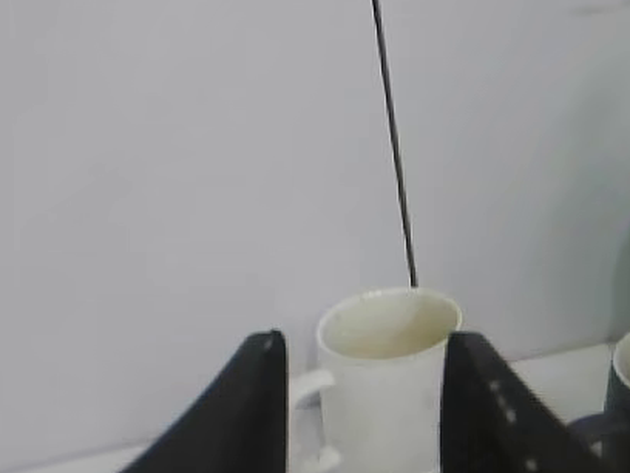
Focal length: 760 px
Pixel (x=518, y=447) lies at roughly 3.3 inches from the camera.
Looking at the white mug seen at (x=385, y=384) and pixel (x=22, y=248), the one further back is pixel (x=22, y=248).
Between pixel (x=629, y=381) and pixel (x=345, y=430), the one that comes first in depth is pixel (x=629, y=381).
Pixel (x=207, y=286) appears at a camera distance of 18.8 inches.
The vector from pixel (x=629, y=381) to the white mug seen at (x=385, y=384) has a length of 4.5 inches.
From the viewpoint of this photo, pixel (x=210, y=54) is 16.9 inches away.
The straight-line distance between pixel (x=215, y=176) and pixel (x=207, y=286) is 2.8 inches.
